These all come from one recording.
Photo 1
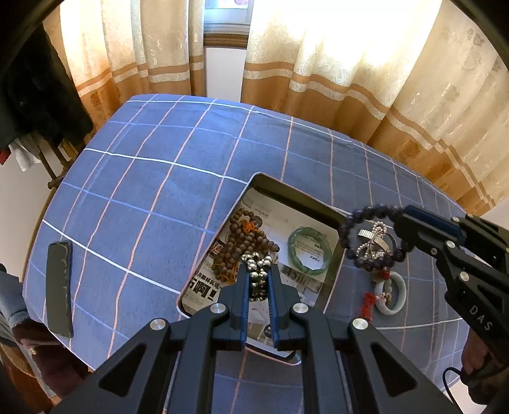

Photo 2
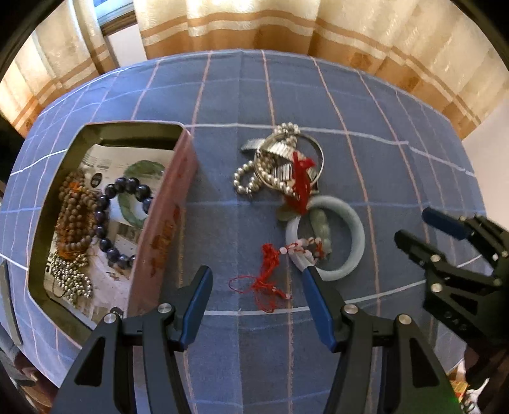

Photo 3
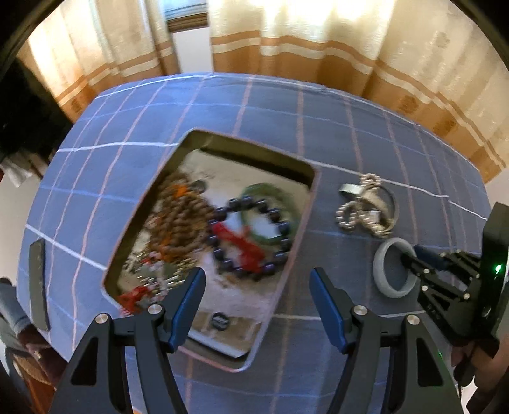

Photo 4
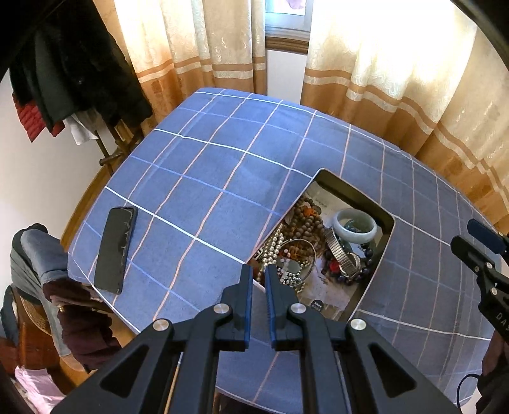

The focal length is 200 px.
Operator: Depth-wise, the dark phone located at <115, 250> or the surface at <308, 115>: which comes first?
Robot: the dark phone located at <115, 250>
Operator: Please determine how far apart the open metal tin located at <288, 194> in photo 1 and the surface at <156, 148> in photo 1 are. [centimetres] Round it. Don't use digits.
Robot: twenty-five centimetres
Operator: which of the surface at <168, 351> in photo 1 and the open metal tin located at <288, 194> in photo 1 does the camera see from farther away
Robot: the open metal tin located at <288, 194> in photo 1
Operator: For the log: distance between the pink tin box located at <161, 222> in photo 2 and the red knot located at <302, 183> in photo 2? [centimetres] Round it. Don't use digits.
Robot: eleven centimetres
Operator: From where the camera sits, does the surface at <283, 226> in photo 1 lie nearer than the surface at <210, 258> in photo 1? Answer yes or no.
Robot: no
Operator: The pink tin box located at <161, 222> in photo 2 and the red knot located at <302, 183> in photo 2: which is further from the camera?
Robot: the red knot
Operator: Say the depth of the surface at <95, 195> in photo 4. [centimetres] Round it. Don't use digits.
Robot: one hundred thirteen centimetres
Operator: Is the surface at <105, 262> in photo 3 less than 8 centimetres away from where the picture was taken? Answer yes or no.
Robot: no
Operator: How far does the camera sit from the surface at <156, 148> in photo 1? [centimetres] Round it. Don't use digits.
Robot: thirty-one centimetres
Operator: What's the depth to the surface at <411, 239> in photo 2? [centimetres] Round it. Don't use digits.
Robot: twelve centimetres
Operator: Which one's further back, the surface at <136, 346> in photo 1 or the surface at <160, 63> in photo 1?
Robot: the surface at <160, 63> in photo 1
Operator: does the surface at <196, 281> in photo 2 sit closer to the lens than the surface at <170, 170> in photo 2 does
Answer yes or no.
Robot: yes
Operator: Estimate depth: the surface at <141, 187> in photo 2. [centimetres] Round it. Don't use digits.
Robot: fourteen centimetres
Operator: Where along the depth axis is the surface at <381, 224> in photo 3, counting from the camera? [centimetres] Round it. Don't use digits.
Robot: twenty centimetres
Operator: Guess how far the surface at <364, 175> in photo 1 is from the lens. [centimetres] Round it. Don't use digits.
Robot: thirty-five centimetres
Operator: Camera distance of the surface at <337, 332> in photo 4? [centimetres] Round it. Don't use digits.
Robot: seven centimetres
